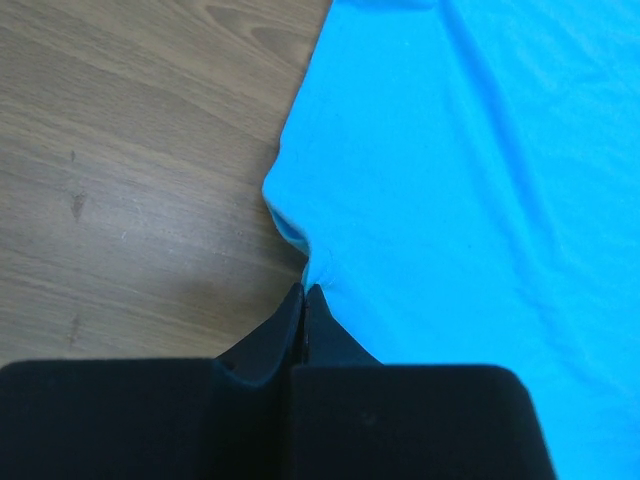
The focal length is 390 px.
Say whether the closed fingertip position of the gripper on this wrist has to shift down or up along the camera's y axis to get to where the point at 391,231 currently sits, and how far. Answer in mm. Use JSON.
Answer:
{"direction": "up", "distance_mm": 27}

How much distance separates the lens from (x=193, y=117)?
0.699ft

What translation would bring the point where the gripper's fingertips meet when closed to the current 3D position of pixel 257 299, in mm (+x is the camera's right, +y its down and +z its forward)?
(-30, 11, 67)

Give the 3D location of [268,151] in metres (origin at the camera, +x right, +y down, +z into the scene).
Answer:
(-0.031, -0.054, 0.225)

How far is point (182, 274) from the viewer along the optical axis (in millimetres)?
205

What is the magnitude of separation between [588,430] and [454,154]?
22.7cm

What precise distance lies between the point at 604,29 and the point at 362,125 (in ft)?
0.82

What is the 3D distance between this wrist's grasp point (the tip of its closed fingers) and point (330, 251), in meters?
0.09

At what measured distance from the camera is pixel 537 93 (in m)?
0.30

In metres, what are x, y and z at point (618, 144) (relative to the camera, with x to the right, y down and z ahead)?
(0.246, -0.083, 0.322)

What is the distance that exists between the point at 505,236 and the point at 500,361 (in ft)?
0.28

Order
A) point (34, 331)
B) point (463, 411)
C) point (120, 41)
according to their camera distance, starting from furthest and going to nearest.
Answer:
point (120, 41), point (34, 331), point (463, 411)

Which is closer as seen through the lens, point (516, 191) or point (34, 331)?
point (34, 331)

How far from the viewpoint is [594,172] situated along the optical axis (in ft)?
1.02

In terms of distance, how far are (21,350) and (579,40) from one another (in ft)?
1.42

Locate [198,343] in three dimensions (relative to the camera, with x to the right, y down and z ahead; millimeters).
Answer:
(-65, 52, 205)

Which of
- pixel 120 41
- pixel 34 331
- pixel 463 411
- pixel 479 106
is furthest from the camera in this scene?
pixel 479 106

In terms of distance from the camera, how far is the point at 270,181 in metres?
0.22

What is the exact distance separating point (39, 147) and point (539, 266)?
1.038 feet

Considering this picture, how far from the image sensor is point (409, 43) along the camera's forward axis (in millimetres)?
262

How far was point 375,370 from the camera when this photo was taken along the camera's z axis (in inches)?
1.29

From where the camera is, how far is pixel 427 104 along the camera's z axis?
0.26 metres

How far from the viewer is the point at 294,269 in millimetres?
224

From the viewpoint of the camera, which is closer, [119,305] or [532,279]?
[119,305]

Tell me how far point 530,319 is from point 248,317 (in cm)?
19.9

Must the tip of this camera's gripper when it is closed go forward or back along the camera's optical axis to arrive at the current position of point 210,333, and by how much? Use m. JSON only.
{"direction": "forward", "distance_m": 0.058}

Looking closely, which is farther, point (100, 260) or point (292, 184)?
point (292, 184)
